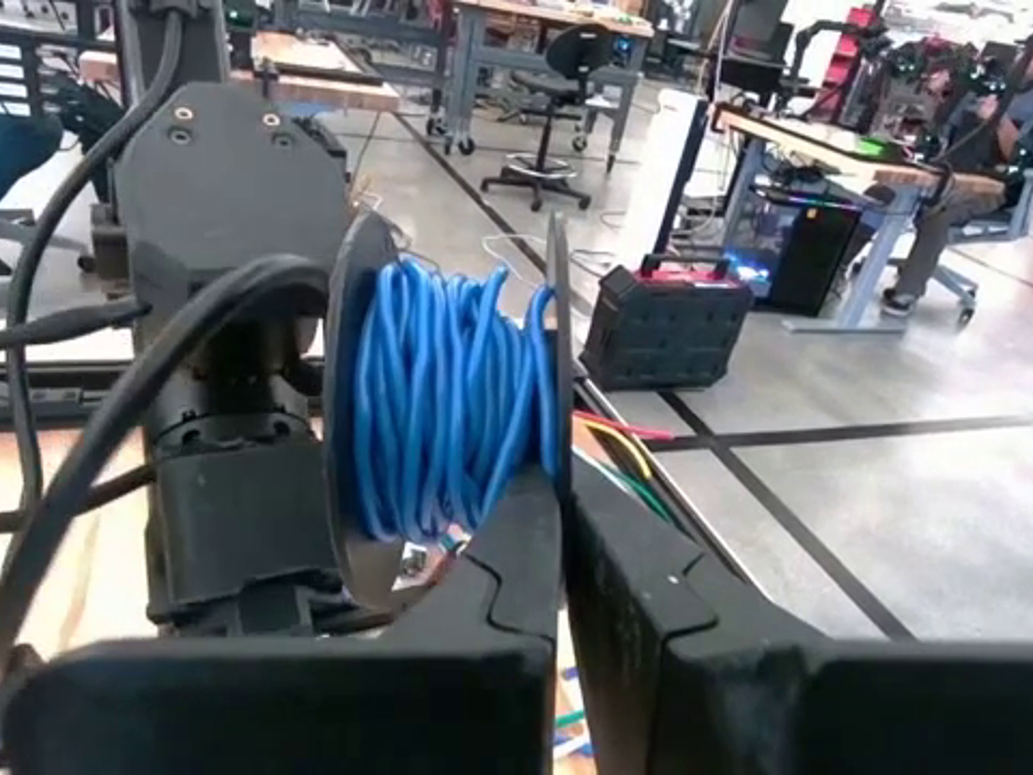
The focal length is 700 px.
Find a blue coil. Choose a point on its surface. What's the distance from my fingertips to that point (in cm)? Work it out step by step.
Where the fingertips would meet: pixel (562, 498), depth ~ 10.9 cm
Blue coil: pixel (450, 375), depth ~ 11.6 cm
Ahead = object depth - fingertip depth = 11.6 - 10.9 = 0.7 cm
Right of the fingertips ~ -1.8 cm
Down from the fingertips ~ -1.9 cm
Straight-line distance = sqrt(ahead**2 + right**2 + down**2) = sqrt(0.7**2 + (-1.8)**2 + (-1.9)**2) = 2.7 cm
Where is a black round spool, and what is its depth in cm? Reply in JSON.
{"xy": [371, 560], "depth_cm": 12.5}
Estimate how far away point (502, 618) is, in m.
0.060
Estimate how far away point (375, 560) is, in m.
0.126
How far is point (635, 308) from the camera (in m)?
2.174
